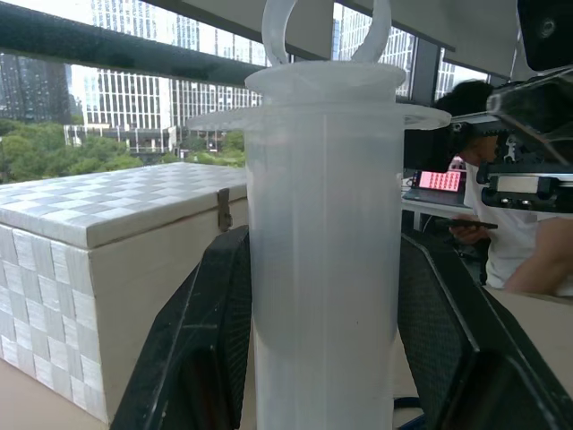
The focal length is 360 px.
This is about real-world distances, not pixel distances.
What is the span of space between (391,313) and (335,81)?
55 millimetres

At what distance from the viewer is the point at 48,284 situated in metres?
0.286

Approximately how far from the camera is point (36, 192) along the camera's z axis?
33.9 cm

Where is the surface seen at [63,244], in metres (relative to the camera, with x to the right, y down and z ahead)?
(-0.170, 0.020, 0.265)

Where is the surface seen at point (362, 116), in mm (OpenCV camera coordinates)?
(15, -21, 74)

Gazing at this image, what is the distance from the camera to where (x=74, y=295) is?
27.0 cm

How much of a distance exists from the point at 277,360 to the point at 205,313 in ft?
0.107

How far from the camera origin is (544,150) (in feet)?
0.424

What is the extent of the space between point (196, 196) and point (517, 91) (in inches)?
10.61

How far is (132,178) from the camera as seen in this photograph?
425 mm

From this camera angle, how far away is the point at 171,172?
0.476 meters

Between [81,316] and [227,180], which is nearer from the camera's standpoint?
[81,316]

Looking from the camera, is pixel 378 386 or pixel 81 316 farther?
pixel 81 316

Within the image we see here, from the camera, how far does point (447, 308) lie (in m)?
0.062

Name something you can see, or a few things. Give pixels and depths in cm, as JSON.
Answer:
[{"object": "person", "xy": [528, 243], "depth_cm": 94.1}, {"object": "barrel", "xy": [328, 268], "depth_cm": 7.8}]

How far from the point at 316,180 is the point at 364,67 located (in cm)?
2.5

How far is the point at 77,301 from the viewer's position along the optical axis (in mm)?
270

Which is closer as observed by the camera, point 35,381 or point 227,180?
point 35,381
